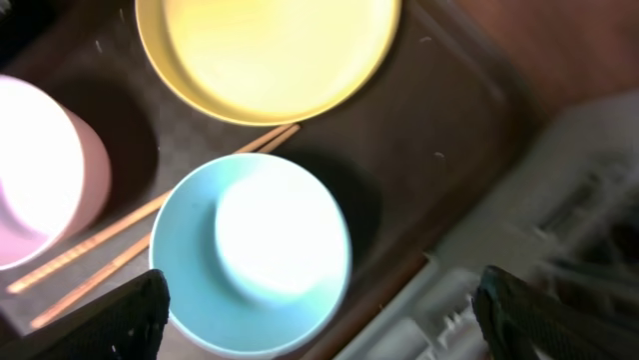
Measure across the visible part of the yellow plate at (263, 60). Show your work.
True size ≈ 15.7 cm
Opposite edges: (152, 63), (379, 63)
Size in pixels = 379 - 152 = 227 px
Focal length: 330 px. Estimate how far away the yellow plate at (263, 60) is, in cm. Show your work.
Depth = focal length * true size / size in pixels = 330 * 15.7 / 227 = 22.8 cm
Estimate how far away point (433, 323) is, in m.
0.17
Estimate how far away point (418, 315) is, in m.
0.18
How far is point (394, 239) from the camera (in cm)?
23.1
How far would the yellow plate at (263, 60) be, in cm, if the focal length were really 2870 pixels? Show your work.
Depth = focal length * true size / size in pixels = 2870 * 15.7 / 227 = 198.5 cm
